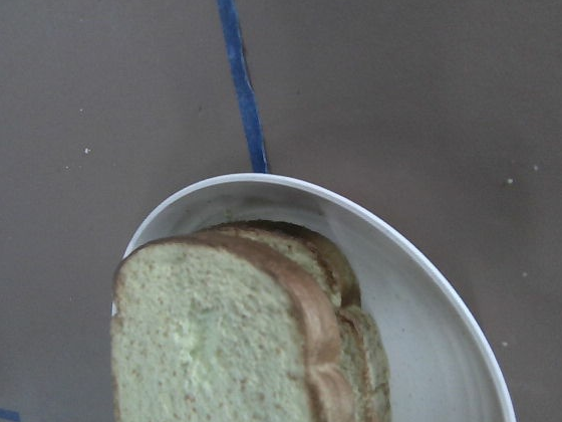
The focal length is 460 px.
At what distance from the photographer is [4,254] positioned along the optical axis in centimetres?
37.4

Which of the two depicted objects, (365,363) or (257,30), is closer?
(365,363)

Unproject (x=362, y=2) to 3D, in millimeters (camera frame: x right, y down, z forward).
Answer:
(32, -81, 182)

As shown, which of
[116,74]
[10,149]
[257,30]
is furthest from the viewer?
[10,149]

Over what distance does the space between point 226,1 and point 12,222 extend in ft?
0.836

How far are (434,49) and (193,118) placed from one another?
4.80 inches

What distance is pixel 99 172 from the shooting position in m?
0.288

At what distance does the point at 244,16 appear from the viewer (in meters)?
0.212

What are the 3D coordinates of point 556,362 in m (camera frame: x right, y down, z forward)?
(0.100, 0.055, 0.168)

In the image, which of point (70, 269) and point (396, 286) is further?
point (70, 269)

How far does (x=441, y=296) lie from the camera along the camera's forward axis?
0.603 feet

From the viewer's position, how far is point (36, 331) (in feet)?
1.206

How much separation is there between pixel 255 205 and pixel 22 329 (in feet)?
0.909

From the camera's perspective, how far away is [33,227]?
34.2cm

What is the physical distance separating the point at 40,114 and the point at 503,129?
0.928 feet

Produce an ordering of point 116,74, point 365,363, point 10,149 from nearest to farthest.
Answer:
point 365,363 → point 116,74 → point 10,149

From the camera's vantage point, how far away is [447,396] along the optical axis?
0.622 feet

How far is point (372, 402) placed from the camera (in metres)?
0.180

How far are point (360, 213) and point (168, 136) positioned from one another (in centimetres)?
11.8

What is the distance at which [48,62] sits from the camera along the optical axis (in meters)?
0.296

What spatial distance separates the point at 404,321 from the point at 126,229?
0.175 m

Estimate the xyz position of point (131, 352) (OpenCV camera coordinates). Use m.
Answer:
(-0.060, 0.057, 0.186)

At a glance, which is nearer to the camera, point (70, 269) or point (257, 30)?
point (257, 30)
